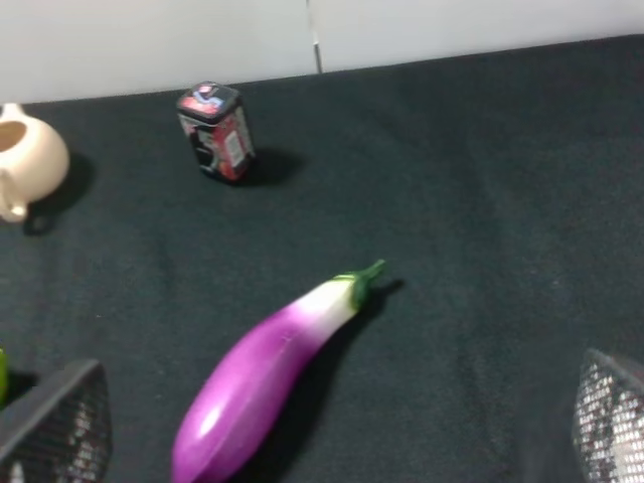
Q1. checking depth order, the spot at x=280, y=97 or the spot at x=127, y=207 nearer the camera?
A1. spot at x=127, y=207

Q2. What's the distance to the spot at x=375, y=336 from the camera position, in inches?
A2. 17.3

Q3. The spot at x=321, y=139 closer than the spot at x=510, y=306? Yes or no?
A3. No

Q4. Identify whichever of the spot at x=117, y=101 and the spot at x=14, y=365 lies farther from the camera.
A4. spot at x=117, y=101

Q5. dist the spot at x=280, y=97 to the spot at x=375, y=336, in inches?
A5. 12.1

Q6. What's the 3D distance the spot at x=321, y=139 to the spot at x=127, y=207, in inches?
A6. 7.5

